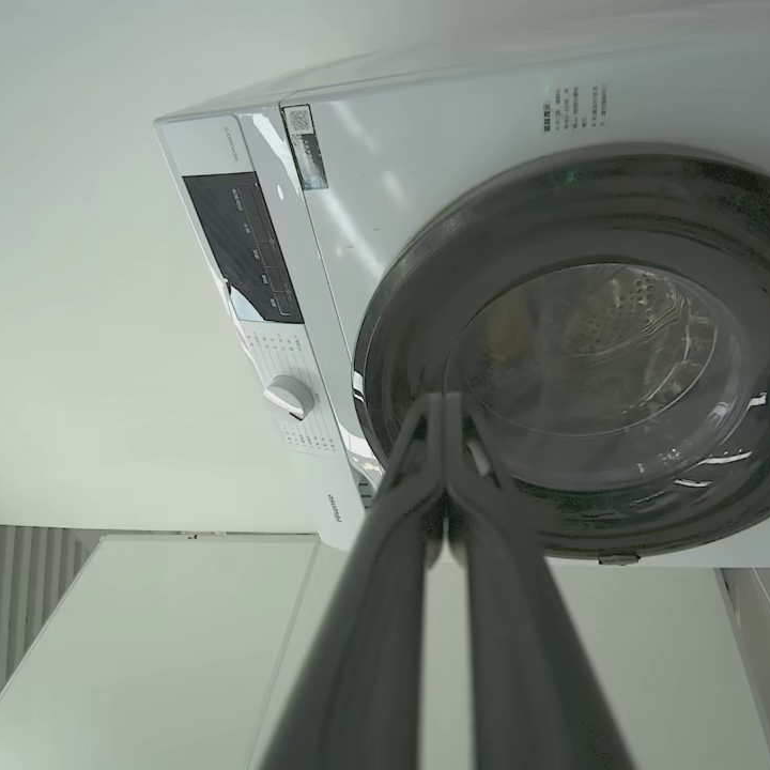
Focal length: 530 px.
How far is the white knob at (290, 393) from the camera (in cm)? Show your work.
True size: about 5.6 cm
Opposite edges: (271, 380), (313, 410)
Size in the image = sqrt((313 - 271)^2 + (410 - 380)^2) = 52 px
Distance from the camera = focal length * true size / size in the image = 530 * 5.6 / 52 = 57.1 cm
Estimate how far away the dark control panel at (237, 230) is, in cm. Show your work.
True size: about 14.8 cm
Opposite edges: (218, 173), (267, 321)
Size in the image = sqrt((267 - 218)^2 + (321 - 173)^2) = 156 px
Distance from the camera = focal length * true size / size in the image = 530 * 14.8 / 156 = 50.3 cm
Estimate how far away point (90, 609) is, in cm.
161.1
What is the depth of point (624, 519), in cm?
62.6
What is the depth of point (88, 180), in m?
1.094
